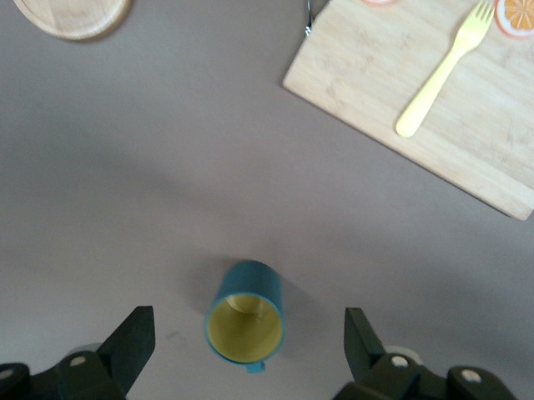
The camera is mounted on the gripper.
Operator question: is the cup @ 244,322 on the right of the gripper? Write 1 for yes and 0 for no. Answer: 0
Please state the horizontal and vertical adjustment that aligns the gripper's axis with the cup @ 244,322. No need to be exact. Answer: Left: 1 in and down: 4 in.
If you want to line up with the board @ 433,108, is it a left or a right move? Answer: Right.
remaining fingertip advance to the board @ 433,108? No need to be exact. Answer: ~8 in.
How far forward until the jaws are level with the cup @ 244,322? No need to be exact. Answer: ~9 in.
